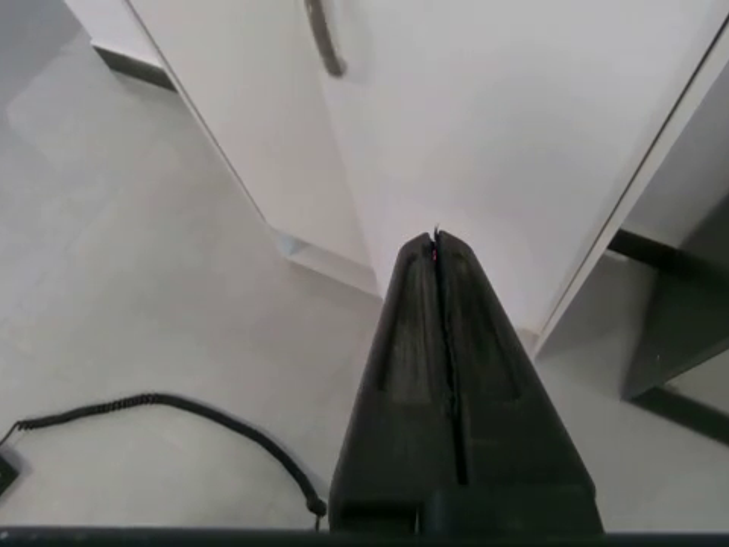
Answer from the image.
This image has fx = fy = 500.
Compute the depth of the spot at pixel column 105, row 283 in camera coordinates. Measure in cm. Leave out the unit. 126.7
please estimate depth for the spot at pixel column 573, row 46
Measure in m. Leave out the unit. 0.322
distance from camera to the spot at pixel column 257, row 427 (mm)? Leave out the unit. 1038
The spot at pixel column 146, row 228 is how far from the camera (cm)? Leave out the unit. 132.9
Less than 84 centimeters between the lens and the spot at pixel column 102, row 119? No.
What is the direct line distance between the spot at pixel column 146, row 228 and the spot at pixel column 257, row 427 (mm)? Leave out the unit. 628
